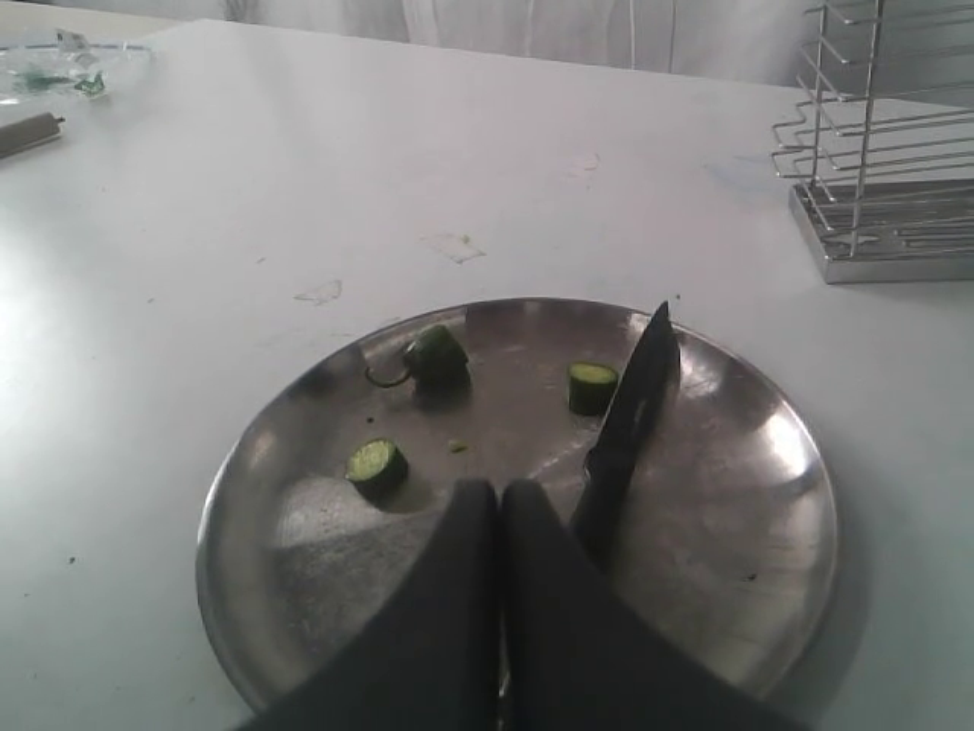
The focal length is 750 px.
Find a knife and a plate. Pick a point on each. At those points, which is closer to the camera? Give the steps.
Knife: pixel (627, 414), depth ≈ 36.3 cm
Plate: pixel (754, 510), depth ≈ 32.0 cm
Compare the depths: 32.0 < 36.3
Closer: plate
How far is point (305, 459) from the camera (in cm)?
36.2
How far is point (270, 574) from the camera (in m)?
0.301
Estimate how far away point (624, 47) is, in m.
0.906
